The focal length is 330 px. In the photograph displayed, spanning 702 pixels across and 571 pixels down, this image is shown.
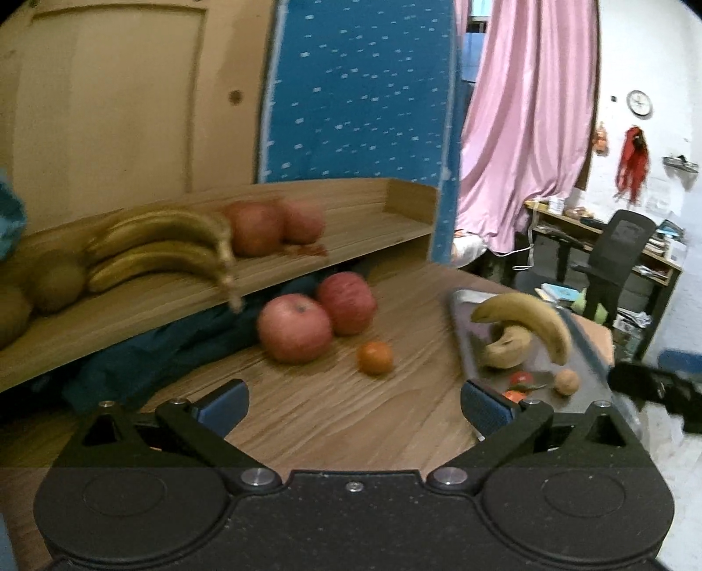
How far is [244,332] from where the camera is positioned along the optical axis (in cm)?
29.8

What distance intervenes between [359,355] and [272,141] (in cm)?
29.3

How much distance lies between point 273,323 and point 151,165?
216 mm

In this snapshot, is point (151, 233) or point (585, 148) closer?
point (151, 233)

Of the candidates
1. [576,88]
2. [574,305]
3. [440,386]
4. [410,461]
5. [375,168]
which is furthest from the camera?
[576,88]

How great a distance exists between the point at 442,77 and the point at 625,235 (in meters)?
1.177

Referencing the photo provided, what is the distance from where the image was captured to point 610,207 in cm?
174.5

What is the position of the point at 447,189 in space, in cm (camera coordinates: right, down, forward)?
(20.9, -25.2, 67.2)

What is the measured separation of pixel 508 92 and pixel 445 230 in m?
1.939

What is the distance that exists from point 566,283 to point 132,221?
1911 mm

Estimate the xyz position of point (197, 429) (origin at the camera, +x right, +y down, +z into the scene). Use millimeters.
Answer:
(-42, 34, 76)

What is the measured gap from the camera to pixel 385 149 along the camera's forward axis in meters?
0.549

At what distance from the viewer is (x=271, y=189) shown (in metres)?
0.393

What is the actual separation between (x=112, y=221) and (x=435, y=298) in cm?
40.9

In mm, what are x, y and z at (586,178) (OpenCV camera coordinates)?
(1695, -909, 1804)

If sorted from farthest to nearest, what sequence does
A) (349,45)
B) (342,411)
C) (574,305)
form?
(574,305), (349,45), (342,411)

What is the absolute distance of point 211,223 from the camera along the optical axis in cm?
27.5

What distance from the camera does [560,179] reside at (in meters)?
1.869

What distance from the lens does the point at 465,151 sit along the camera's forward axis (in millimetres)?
2179

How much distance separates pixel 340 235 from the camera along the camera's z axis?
1.451ft

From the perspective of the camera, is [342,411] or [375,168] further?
[375,168]

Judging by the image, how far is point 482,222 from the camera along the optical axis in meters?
2.120
